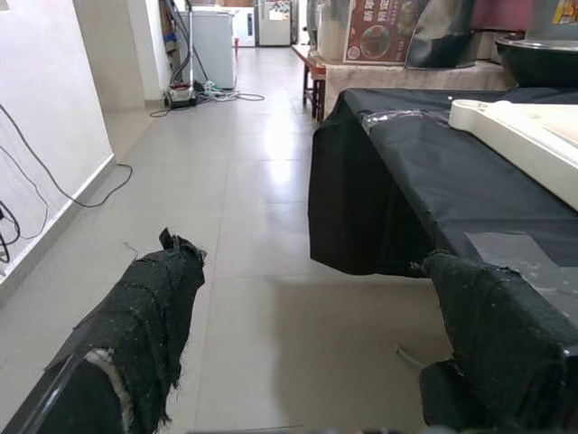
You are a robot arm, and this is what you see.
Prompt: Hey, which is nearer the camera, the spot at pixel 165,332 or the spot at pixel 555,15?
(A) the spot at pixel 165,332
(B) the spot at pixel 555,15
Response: A

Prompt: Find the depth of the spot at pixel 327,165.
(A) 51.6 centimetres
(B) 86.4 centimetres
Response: B

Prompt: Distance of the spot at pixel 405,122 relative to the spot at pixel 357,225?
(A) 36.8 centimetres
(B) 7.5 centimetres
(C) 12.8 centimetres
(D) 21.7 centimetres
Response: A

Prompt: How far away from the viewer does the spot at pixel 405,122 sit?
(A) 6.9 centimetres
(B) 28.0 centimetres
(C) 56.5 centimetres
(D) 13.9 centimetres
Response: C

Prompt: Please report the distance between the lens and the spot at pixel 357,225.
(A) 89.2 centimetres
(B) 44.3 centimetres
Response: A

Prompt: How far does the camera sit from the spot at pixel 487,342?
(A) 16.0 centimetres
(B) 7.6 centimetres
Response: B

